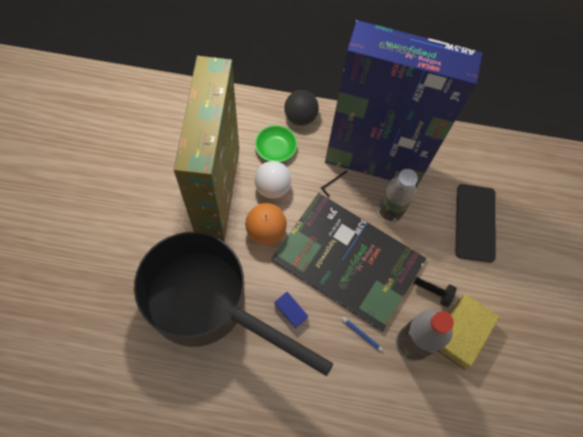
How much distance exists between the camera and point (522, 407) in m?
0.911

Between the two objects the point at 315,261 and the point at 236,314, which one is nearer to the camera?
the point at 236,314

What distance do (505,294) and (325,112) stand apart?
47.6 cm

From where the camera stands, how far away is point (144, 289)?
91.9 centimetres

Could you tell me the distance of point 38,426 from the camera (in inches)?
34.25

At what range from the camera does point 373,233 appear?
100.5 cm

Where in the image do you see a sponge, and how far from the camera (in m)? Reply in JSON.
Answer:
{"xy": [469, 331], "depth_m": 0.919}

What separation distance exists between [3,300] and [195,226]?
0.345 metres

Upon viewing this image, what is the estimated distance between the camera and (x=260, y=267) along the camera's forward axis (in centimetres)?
98.3

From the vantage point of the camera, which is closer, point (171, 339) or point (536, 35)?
point (171, 339)

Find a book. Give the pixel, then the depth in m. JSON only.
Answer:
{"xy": [349, 260], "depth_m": 0.983}

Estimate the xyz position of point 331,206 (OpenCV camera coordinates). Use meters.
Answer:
(0.072, -0.022, 1.021)

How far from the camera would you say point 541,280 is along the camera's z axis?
3.264ft

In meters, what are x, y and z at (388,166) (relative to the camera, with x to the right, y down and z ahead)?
(0.174, -0.094, 1.010)

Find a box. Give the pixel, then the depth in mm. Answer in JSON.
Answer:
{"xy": [397, 100], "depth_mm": 833}

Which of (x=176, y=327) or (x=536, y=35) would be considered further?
(x=536, y=35)

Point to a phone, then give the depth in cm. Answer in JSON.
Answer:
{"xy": [475, 223], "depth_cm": 102.3}

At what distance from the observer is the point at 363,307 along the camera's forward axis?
0.953 m

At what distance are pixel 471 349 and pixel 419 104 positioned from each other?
40.1 cm

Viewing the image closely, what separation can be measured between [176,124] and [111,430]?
1.823 feet

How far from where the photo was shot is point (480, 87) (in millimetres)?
1336
